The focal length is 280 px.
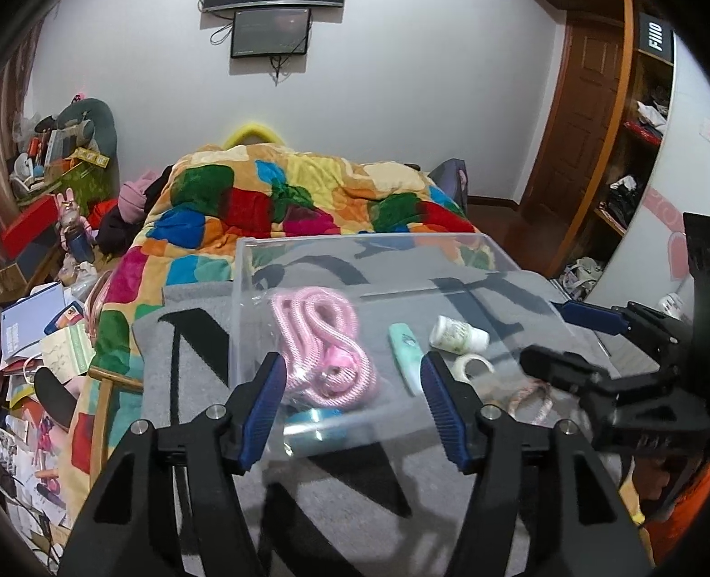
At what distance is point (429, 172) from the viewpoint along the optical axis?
182.3cm

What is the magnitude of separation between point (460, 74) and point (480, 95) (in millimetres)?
227

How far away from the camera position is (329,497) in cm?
14.3

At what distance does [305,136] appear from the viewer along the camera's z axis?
56.57 inches

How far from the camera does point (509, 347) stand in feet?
0.85

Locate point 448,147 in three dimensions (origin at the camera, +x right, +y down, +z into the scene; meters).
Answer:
(0.659, -0.994, 1.709)

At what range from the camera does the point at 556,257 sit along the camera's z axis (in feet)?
4.01

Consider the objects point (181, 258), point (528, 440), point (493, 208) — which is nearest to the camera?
point (528, 440)

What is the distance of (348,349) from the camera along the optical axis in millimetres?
195

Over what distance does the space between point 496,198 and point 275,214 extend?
2.15 meters

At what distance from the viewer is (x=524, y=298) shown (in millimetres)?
257

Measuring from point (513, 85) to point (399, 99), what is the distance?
97.4 centimetres

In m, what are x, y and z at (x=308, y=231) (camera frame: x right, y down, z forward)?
(-0.114, -0.138, 0.665)

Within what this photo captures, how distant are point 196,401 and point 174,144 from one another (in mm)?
1626

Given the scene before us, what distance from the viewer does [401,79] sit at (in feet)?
4.26

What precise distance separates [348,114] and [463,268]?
148.8 centimetres

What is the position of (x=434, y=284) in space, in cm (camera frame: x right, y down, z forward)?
(9.2, -0.4, 31.3)

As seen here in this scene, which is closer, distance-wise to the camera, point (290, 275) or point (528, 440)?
point (528, 440)

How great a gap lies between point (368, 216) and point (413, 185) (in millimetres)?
178

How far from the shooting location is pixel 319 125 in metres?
1.41

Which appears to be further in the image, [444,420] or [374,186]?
[374,186]

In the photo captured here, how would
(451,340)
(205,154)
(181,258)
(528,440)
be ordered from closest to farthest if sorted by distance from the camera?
(528,440) < (451,340) < (181,258) < (205,154)

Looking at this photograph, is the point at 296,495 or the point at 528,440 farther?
the point at 296,495
